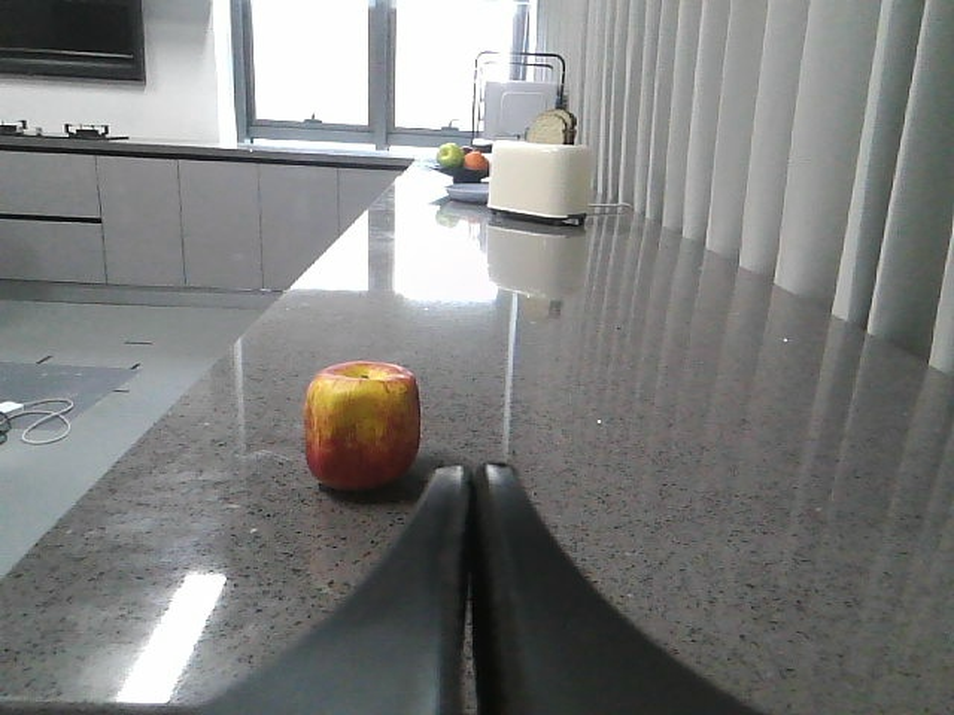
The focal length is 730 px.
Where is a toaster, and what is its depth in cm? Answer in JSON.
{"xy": [538, 179], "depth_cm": 161.8}
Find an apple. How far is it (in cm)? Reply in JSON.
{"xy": [364, 423], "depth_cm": 40.2}
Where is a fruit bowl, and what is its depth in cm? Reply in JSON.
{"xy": [462, 161], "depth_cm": 240.8}
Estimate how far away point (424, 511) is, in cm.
10.4
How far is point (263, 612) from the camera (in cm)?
31.8
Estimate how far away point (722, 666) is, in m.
0.305
